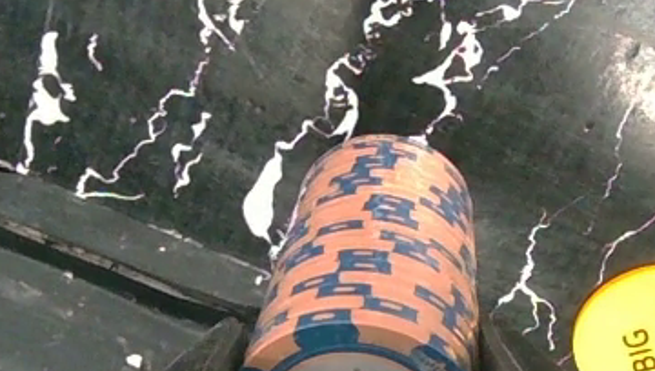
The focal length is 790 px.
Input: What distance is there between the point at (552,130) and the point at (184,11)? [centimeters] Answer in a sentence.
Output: In the real scene, the point at (552,130) and the point at (184,11) are separated by 9.6 centimetres, point to point.
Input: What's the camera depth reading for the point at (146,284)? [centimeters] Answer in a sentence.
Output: Seen from the camera, the point at (146,284) lies at a depth of 24.8 centimetres.
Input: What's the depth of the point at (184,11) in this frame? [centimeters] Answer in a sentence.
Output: Seen from the camera, the point at (184,11) lies at a depth of 20.1 centimetres.
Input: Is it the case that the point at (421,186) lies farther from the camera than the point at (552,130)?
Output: No
